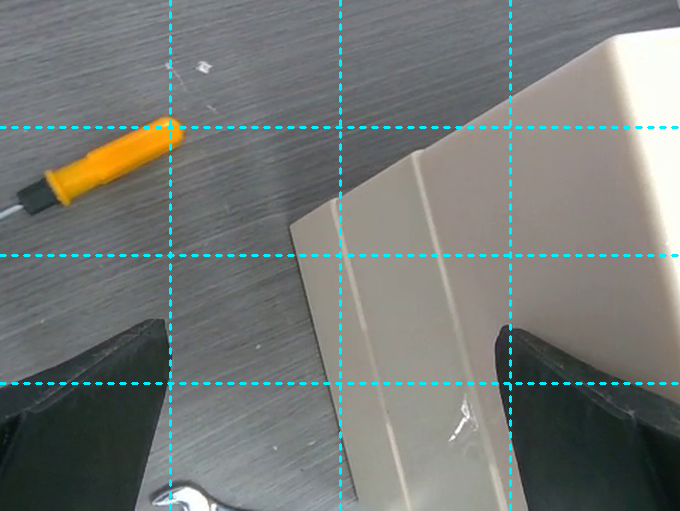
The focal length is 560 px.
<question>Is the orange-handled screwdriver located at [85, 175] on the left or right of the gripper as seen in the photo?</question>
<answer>left</answer>
